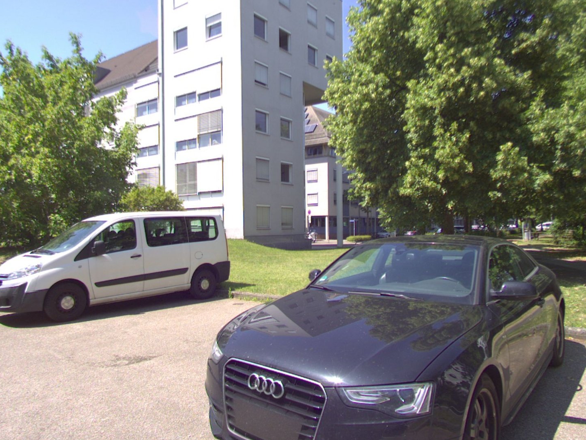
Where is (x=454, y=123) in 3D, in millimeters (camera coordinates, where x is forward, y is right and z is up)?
(10903, 4095, 2406)

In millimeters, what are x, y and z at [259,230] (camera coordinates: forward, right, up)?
(26345, -2217, -635)

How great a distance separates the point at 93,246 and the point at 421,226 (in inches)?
343

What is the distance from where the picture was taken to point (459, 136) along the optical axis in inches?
409

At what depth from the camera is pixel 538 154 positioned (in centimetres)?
1041

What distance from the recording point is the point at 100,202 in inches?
533

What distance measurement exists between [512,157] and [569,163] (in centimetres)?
125

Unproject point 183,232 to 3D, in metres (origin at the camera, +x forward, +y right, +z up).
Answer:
(10.31, -2.85, -0.30)

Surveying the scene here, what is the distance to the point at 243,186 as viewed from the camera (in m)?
25.3

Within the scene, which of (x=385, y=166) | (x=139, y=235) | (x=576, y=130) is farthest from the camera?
(x=385, y=166)

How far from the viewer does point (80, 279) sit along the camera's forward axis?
6717 mm

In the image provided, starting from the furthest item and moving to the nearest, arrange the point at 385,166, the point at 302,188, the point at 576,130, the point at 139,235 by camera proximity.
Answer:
the point at 302,188 > the point at 385,166 > the point at 576,130 > the point at 139,235

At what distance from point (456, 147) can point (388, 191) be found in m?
2.60

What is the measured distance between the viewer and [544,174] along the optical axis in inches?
397

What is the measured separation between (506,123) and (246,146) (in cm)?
1694

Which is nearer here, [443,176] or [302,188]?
[443,176]

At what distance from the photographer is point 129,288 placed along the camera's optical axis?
7.40 meters

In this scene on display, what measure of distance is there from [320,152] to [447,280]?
55566mm

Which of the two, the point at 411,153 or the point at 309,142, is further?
the point at 309,142

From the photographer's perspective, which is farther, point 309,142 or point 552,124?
point 309,142

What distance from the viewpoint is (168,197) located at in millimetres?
23276

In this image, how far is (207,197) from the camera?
1052 inches

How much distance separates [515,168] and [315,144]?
43.3 meters
